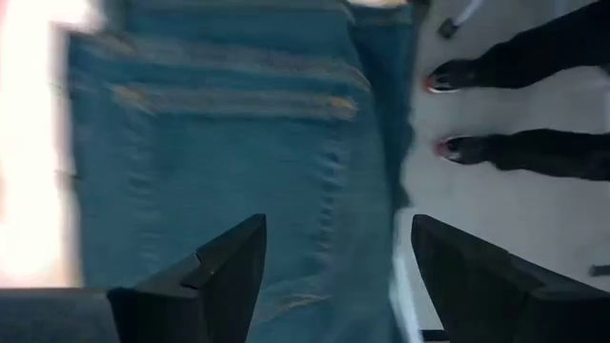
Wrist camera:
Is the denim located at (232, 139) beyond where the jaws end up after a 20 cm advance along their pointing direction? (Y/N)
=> N
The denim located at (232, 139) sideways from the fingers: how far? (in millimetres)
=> 77 left
